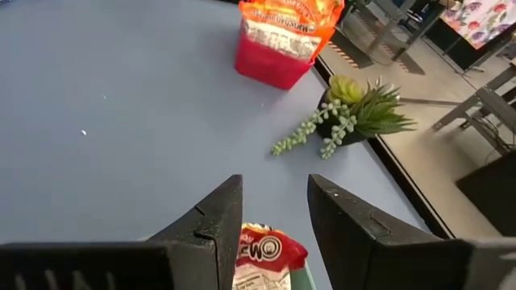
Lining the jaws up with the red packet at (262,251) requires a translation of 6 mm to the left and 66 mm down.
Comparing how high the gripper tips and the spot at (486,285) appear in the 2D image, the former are higher.
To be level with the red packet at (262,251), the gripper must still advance 35 mm.
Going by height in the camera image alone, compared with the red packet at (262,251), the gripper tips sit higher.
